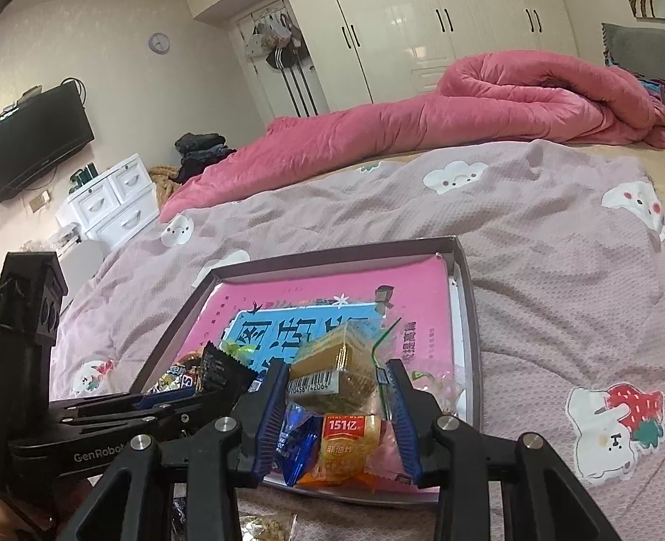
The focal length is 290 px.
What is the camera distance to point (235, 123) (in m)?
2.658

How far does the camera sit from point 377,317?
248 millimetres

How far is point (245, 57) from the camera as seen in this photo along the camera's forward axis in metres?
2.601

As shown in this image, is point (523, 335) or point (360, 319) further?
point (360, 319)

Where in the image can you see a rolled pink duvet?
(484, 97)

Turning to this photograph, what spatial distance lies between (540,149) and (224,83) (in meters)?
3.118

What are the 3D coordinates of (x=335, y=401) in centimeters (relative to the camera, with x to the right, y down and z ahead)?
(0.1, 4.4, 9.3)

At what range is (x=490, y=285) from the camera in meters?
0.224

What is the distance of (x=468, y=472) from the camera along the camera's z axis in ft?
0.169

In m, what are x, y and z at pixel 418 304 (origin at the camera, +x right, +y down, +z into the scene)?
(0.073, 0.028, 0.241)

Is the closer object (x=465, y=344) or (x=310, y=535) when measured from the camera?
(x=310, y=535)

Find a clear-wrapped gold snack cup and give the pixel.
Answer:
(337, 374)

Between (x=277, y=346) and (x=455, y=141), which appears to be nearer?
(x=277, y=346)

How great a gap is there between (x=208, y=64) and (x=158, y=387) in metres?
3.147

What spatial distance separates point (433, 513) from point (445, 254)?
0.716ft

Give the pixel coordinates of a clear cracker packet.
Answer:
(265, 540)

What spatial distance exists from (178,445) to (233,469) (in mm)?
21

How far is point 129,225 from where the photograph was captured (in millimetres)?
1303

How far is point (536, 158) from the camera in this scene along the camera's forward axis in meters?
0.341

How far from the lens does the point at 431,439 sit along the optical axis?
6.8 centimetres
